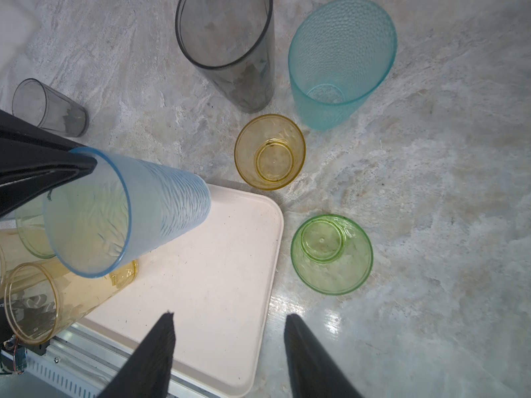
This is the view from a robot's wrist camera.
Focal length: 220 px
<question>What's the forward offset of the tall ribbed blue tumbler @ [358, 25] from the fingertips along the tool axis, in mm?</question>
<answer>169 mm.</answer>
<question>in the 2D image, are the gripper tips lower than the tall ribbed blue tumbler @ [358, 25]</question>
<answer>Yes.</answer>
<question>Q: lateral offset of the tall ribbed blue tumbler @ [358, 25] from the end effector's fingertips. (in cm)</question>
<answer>10.5 cm to the right.</answer>
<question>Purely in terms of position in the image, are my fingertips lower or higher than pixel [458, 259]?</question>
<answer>Lower.</answer>
